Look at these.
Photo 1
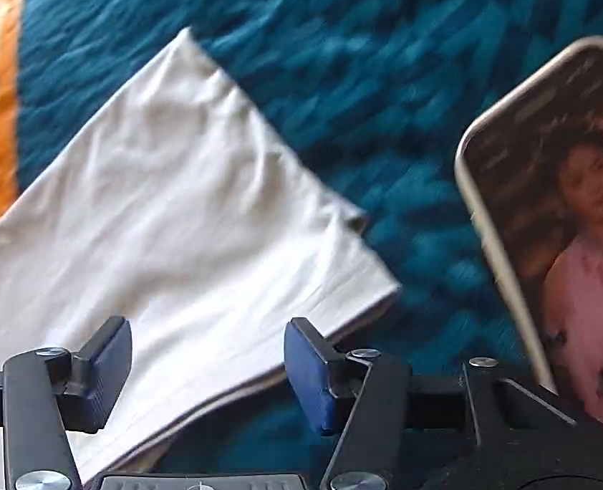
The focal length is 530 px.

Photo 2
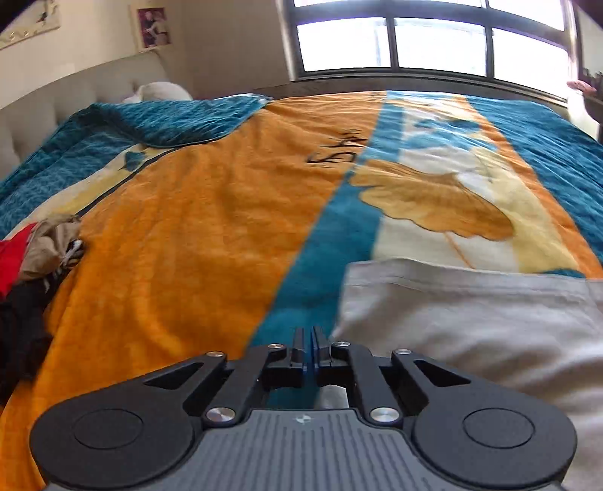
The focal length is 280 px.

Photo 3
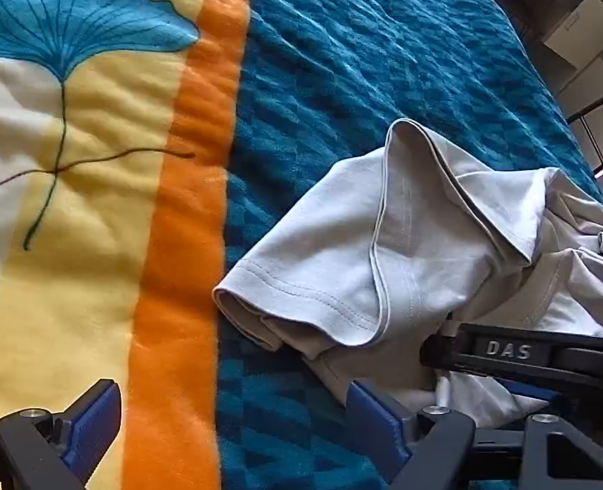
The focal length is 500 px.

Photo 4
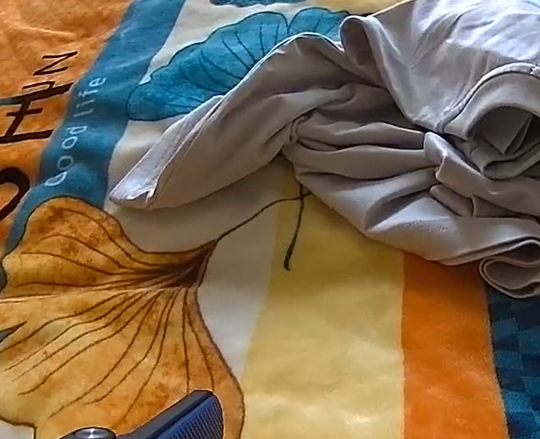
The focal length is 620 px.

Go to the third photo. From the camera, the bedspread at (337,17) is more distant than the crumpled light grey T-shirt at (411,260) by 18.2 cm.
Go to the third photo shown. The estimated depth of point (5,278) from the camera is 22.2 cm.
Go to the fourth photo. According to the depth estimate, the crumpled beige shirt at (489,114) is 32.0 cm from the camera.
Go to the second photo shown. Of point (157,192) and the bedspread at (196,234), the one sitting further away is point (157,192).
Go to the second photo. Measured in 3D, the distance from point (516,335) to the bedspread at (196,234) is 34.3 cm.
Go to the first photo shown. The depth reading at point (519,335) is 17.3 cm.
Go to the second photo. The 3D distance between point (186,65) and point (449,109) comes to 202.7 cm.
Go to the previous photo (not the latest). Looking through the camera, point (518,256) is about 32.5 cm away.
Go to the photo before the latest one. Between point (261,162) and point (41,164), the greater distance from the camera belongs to point (261,162).
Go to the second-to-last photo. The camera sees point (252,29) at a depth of 40.8 cm.
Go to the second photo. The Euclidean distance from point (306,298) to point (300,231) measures 9.2 cm.
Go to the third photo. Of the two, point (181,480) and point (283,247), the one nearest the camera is point (181,480).
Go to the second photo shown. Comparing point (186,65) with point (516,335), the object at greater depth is point (186,65).
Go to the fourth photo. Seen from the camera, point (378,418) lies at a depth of 24.7 cm.
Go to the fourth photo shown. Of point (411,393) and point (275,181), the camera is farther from point (275,181).
